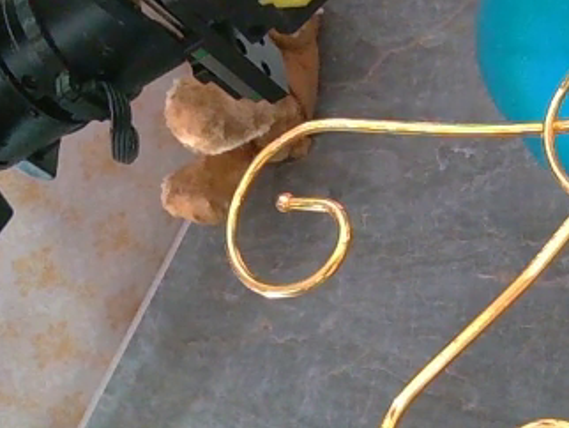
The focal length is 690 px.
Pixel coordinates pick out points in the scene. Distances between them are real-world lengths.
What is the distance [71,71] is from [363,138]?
17.45 inches

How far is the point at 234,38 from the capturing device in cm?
25.2

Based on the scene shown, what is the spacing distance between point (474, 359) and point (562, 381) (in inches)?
2.72

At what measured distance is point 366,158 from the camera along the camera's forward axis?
0.661 meters

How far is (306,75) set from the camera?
68.9 cm

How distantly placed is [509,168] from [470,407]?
19.7 cm

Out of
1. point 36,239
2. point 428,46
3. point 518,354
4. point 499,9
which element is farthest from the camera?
point 36,239

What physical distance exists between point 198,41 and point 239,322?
1.508 ft

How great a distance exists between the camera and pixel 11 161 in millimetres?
296

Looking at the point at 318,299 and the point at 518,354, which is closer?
the point at 518,354

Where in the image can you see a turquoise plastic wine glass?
(555, 22)

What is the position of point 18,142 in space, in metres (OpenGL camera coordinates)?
(-0.106, 0.028, -0.286)

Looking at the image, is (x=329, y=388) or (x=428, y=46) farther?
(x=428, y=46)

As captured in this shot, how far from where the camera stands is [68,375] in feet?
2.675

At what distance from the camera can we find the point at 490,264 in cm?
53.4

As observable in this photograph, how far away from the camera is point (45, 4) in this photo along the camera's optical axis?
0.253 meters

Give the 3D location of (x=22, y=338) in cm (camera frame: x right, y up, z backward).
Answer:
(-28.6, -13.7, -76.7)

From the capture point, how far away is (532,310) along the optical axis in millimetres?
497
